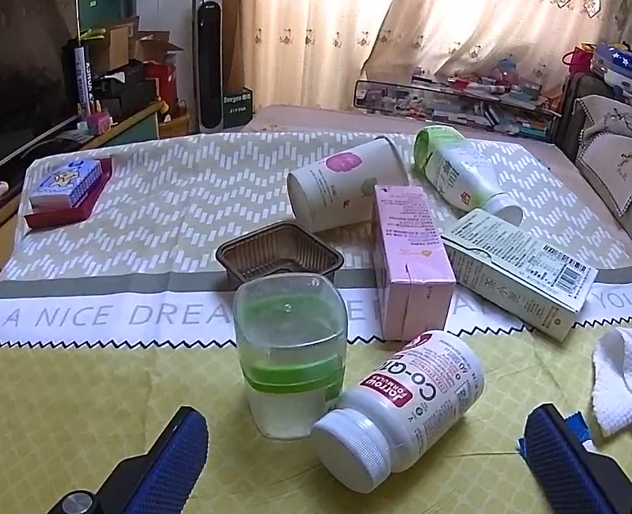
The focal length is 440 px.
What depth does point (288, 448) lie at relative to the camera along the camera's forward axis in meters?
0.202

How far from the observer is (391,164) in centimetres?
33.6

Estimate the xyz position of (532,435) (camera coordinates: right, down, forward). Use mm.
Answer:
(56, 46, 97)

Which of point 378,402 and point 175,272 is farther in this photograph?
point 175,272

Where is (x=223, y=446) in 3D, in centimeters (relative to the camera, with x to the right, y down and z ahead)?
(-4.8, 9.4, 20.2)

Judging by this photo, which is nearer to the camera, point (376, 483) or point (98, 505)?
point (98, 505)

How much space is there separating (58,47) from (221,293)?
1.913m

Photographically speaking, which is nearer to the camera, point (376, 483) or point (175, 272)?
point (376, 483)

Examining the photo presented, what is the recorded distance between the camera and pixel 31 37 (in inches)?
52.94

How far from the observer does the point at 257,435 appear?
208mm

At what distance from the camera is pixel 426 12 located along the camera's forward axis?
2.436 meters

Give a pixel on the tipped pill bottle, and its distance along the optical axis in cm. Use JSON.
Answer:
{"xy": [401, 406], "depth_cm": 17.3}

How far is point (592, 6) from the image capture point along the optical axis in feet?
6.822

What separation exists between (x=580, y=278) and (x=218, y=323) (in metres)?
0.260

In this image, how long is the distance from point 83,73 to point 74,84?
78mm

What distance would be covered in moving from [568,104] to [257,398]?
8.885 ft

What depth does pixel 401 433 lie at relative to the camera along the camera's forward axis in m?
0.167

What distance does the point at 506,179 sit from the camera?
0.460m
